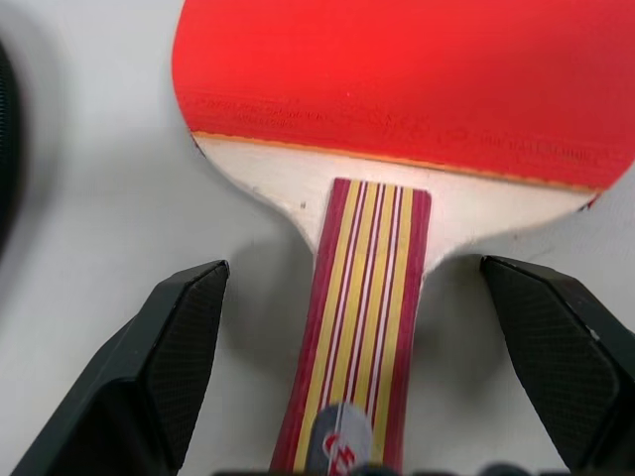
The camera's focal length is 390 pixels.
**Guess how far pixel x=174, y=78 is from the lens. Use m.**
0.119 meters

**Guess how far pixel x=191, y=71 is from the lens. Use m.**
0.120 meters

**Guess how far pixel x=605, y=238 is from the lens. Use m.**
0.112 meters

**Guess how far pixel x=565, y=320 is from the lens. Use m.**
0.070 meters

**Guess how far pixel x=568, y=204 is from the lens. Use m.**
0.103 meters

